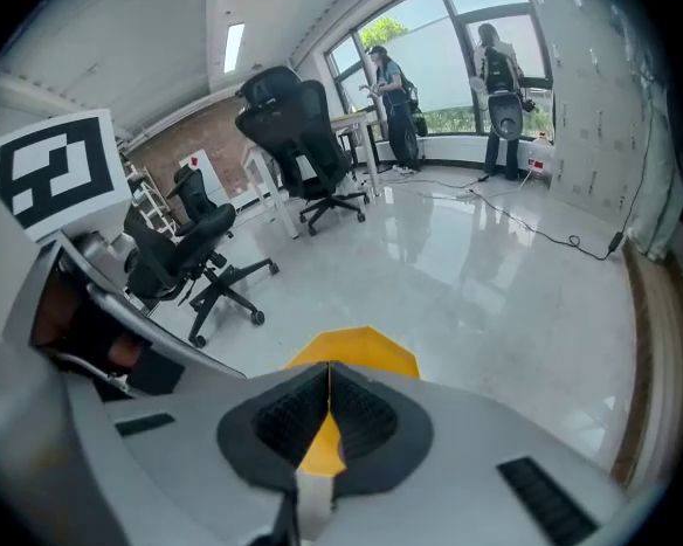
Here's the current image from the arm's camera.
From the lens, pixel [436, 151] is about 78.0 inches away.
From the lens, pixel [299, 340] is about 25.2 inches away.
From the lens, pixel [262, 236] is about 66.1 inches away.
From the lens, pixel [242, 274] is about 37.0 inches away.
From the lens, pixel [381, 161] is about 111.6 inches away.
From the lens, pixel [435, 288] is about 26.0 inches away.
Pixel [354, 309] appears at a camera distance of 27.2 inches.
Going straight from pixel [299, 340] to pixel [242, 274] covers 22.6 inches.
